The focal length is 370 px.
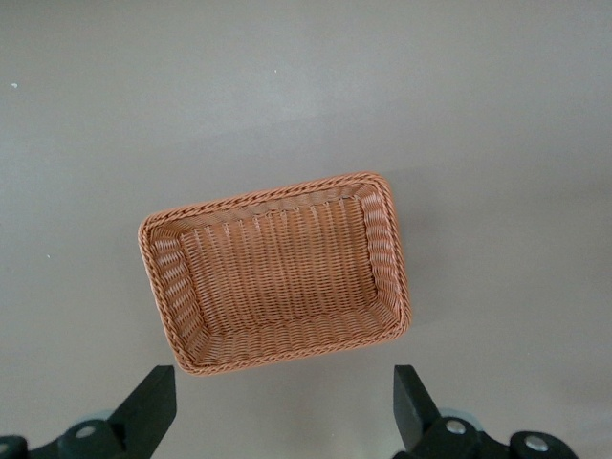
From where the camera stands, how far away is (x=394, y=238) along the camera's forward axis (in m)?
0.50

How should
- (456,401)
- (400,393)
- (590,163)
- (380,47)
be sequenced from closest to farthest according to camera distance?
1. (400,393)
2. (380,47)
3. (590,163)
4. (456,401)

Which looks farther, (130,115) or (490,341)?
(490,341)

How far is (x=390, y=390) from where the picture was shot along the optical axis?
608 mm

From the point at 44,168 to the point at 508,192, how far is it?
68.0cm

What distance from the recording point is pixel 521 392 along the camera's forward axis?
0.61 metres

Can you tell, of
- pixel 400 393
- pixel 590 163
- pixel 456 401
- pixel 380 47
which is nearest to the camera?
pixel 400 393

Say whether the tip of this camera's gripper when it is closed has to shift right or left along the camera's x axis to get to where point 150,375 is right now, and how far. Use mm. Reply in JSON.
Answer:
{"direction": "left", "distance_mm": 50}

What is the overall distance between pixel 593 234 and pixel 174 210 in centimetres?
62.1

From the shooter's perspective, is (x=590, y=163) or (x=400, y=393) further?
(x=590, y=163)

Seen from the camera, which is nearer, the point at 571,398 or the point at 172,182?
the point at 172,182

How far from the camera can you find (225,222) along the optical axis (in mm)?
546

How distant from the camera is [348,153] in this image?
535 mm

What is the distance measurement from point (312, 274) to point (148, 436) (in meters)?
0.44

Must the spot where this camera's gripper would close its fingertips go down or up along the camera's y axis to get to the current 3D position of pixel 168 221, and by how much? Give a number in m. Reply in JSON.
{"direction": "up", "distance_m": 0.079}

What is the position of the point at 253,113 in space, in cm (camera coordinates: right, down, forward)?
(-7.8, -17.0, 52.2)

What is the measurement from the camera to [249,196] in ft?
1.60

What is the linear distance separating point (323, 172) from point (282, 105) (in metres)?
0.11

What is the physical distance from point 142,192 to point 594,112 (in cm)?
66.4

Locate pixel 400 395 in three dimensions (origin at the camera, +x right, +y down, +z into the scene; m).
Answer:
(0.034, 0.060, 0.138)

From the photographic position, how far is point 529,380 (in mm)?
610

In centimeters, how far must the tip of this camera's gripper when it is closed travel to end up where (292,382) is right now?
47.2

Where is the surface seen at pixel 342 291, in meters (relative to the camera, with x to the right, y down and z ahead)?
(0.052, 0.089, 0.572)

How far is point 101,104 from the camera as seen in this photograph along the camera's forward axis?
1.689 feet

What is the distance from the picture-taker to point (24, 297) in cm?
56.4

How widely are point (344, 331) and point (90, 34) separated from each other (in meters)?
0.54

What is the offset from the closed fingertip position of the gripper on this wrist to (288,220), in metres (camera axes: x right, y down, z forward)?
(-0.020, -0.082, 0.384)
